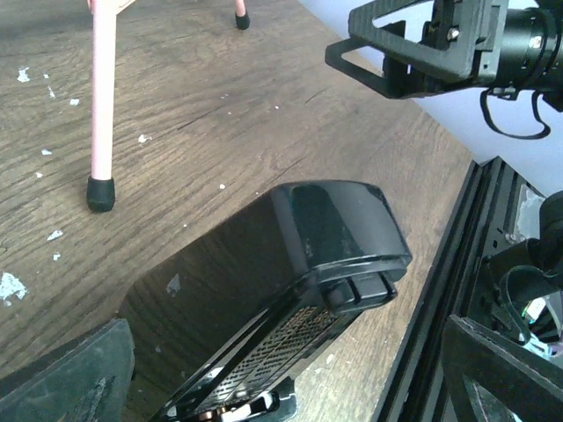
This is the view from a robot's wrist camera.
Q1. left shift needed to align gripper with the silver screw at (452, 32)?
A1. No.

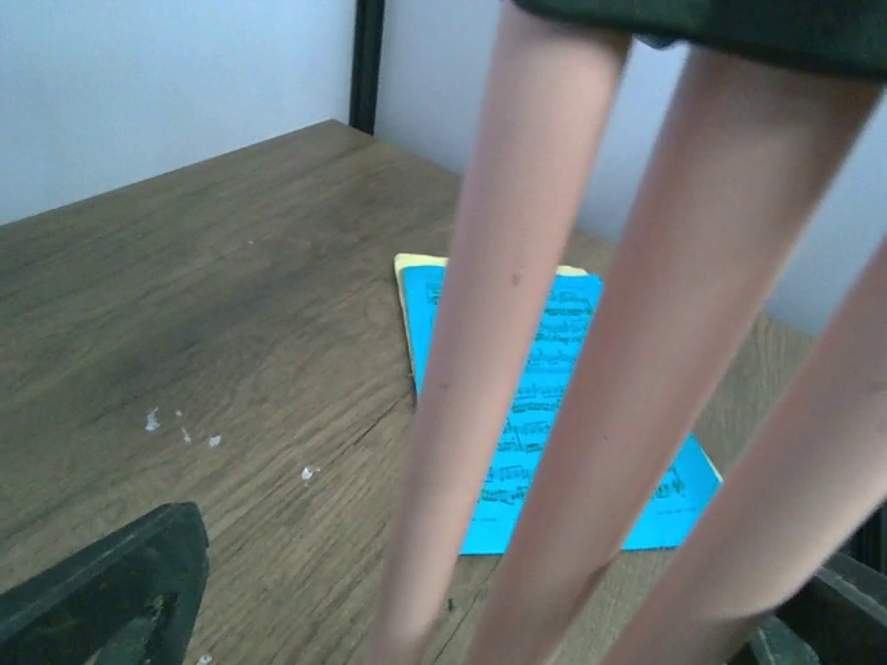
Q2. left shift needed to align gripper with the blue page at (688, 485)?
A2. No.

